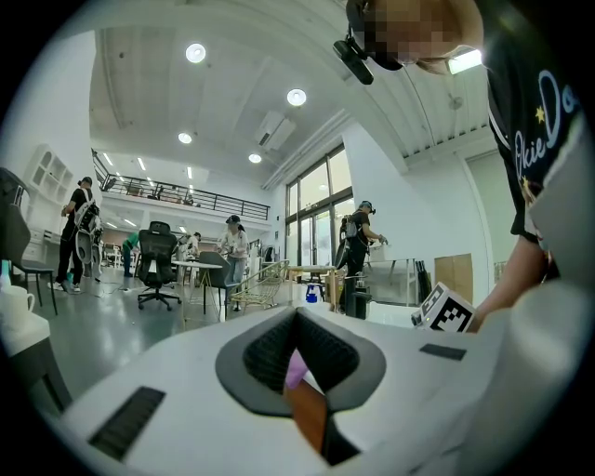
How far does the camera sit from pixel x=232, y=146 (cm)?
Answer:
approx. 502.2 centimetres
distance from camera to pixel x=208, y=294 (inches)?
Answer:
approx. 98.6 inches
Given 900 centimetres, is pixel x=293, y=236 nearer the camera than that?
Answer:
yes
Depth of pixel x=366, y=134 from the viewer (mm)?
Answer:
approx. 2891 millimetres
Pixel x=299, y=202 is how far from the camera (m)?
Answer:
approx. 5.460 metres
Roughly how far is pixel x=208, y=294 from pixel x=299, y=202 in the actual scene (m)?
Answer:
approx. 4.370 metres
